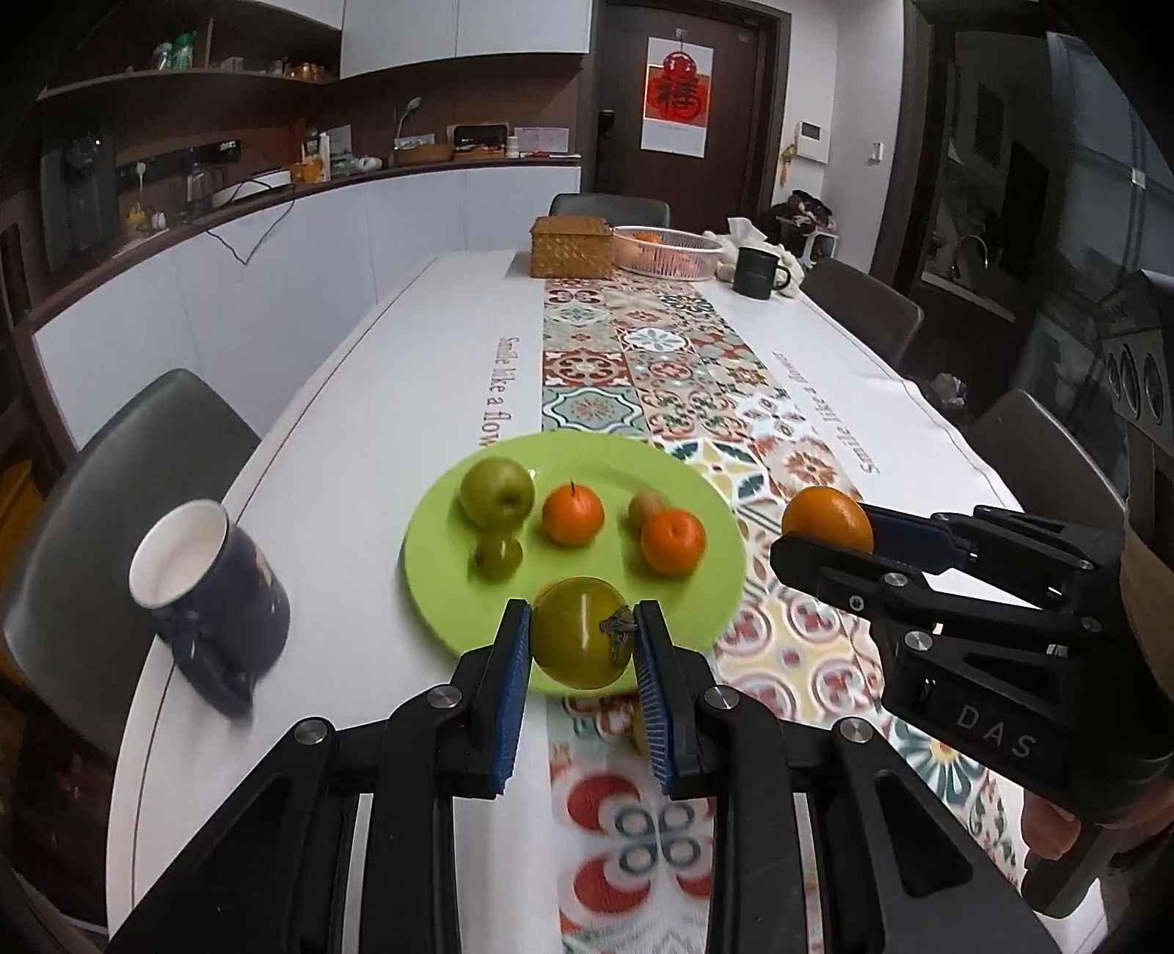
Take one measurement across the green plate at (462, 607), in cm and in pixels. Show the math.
True size ≈ 22.4 cm
Edge pixels: (404, 543), (741, 538)
Size in pixels = √((741 - 404)² + (543 - 538)²) = 337 px
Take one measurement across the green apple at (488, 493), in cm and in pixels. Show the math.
True size ≈ 4.9 cm
Edge pixels: (459, 493), (534, 493)
Size in pixels = 534 - 459 = 75 px
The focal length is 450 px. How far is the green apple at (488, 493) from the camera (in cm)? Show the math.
Distance = focal length × true size / size in pixels = 450 × 4.9 / 75 = 29.4 cm
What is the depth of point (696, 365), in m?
0.535
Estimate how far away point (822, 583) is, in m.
0.123
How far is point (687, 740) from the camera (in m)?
0.072
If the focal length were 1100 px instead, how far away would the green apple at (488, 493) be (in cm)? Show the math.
Distance = focal length × true size / size in pixels = 1100 × 4.9 / 75 = 71.9 cm
